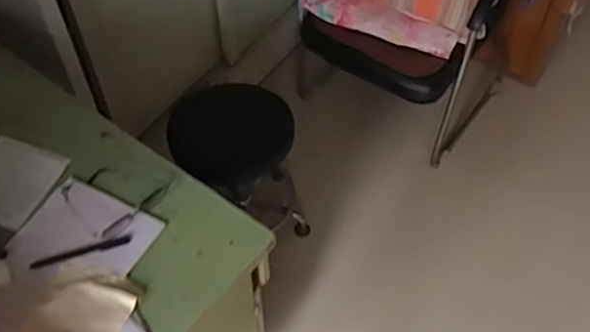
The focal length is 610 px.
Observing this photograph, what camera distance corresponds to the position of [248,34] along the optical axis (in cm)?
200.8

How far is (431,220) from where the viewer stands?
1.774m

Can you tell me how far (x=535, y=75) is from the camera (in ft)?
7.026

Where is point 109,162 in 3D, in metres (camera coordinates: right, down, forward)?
(-0.308, -0.004, 1.033)

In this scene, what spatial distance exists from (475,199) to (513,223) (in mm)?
129

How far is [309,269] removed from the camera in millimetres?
1729

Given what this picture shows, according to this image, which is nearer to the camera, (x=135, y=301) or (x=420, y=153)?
(x=135, y=301)

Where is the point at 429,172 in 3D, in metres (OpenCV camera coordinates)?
(0.409, 0.021, 1.855)

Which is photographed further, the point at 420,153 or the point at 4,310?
the point at 420,153

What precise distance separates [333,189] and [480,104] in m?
0.630

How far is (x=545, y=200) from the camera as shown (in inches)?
74.01

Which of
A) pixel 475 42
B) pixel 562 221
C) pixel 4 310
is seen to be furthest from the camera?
pixel 562 221

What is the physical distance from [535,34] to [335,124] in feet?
2.462

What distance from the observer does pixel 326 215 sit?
5.948 feet

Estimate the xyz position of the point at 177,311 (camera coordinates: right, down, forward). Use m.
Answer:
(-0.170, 0.212, 0.877)

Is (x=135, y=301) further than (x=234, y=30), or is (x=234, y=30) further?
(x=234, y=30)

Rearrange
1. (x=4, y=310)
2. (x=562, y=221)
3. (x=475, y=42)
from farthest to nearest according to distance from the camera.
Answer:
(x=562, y=221) > (x=475, y=42) > (x=4, y=310)

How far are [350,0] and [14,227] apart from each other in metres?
1.117

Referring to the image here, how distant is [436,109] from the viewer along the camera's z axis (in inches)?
72.11

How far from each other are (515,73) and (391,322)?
3.418 feet

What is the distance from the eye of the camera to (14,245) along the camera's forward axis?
0.916 m

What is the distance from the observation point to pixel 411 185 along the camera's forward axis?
5.970ft

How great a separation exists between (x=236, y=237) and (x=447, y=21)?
0.984 meters
